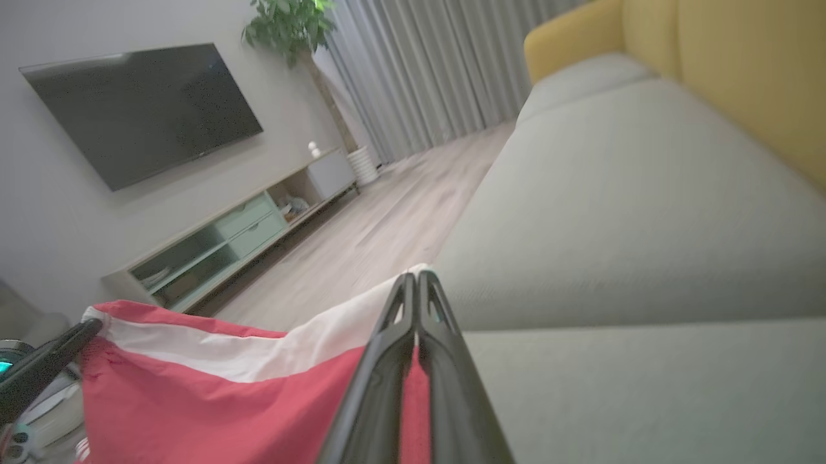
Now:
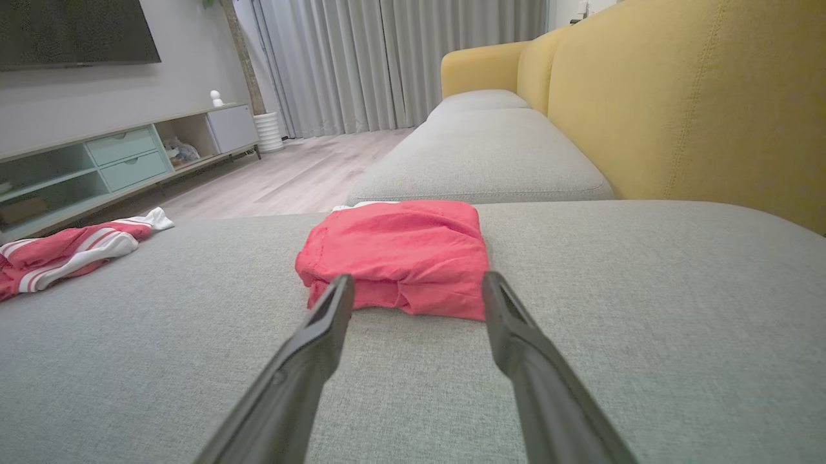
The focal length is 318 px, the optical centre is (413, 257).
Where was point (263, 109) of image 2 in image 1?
[355, 146]
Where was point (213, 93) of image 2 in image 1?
[310, 144]
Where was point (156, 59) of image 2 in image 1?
[259, 130]
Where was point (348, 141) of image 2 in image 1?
[437, 155]
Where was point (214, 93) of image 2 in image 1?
[311, 144]
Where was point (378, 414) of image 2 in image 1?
out of view
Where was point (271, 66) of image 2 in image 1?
[356, 102]
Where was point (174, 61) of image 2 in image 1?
[274, 126]
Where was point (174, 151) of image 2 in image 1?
[287, 207]
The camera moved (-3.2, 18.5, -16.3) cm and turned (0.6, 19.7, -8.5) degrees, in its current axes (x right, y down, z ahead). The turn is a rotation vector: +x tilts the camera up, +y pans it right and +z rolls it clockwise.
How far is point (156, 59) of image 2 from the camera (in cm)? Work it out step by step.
In image 1: (259, 130)
Lens distortion: too large to triangulate
Depth by eye ≈ 224.0 cm
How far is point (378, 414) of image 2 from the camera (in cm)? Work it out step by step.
In image 1: out of view, so can't triangulate
Depth by eye ≈ 18.9 cm
